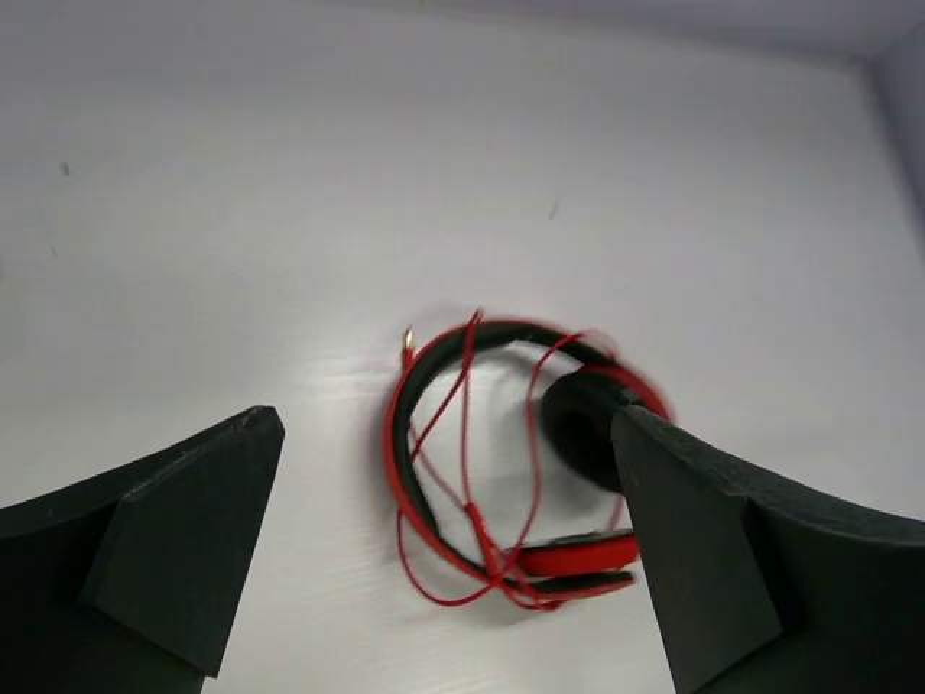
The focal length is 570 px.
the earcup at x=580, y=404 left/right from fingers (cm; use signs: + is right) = 8
